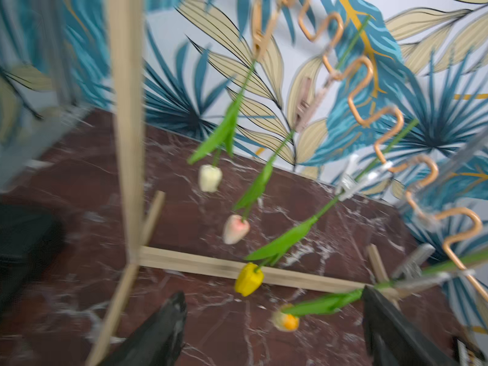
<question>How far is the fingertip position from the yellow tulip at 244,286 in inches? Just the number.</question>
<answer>9.9</answer>
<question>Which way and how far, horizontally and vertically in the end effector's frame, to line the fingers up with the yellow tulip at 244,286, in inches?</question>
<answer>1.9 to the left and 7.6 down</answer>
